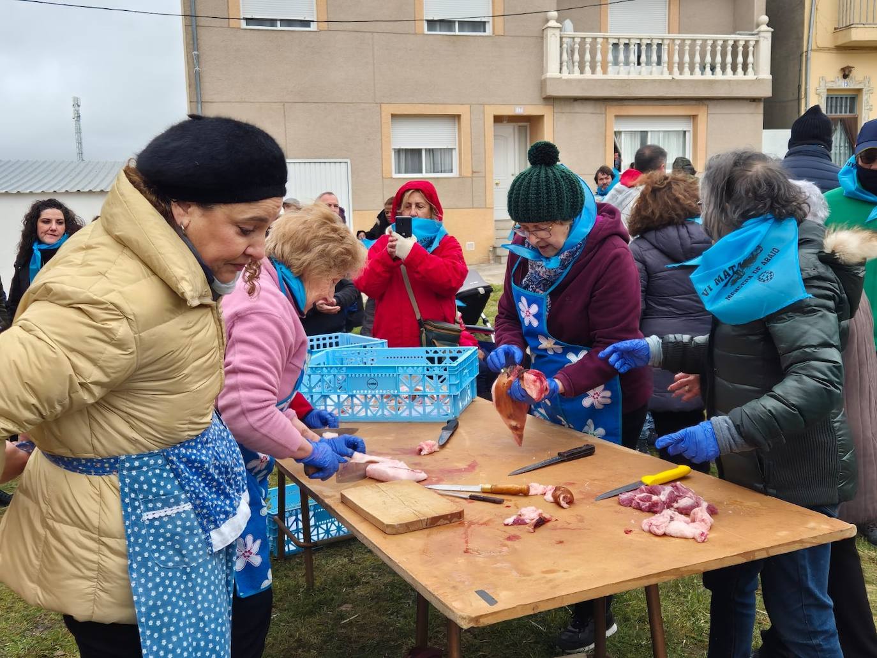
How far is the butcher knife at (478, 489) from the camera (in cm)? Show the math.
Edges: (426, 487), (529, 489)
Physical size across the line of sight ≈ 33.0 cm
Size in the image = sqrt((529 - 426)^2 + (489 - 487)^2) = 103 px
Focal length ≈ 740 px
Depth = focal length * physical size / size in the image = 740 * 33.0 / 103 = 237.1 cm
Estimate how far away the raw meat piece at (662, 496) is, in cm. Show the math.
Edges: (619, 503), (713, 505)
Physical size across the line of sight ≈ 27.9 cm
Size in the image = sqrt((713 - 619)^2 + (505 - 503)^2) = 94 px
Depth = focal length * physical size / size in the image = 740 * 27.9 / 94 = 219.6 cm
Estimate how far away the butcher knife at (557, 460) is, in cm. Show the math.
Edges: (509, 473), (595, 448)
Physical size across the line of sight ≈ 32.5 cm
Size in the image = sqrt((595 - 509)^2 + (473 - 448)^2) = 90 px
Depth = focal length * physical size / size in the image = 740 * 32.5 / 90 = 267.2 cm
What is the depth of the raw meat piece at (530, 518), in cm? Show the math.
Edges: (503, 523), (552, 518)
Physical size across the line of sight ≈ 14.2 cm
Size in the image = sqrt((552 - 503)^2 + (523 - 518)^2) = 49 px
Depth = focal length * physical size / size in the image = 740 * 14.2 / 49 = 214.4 cm
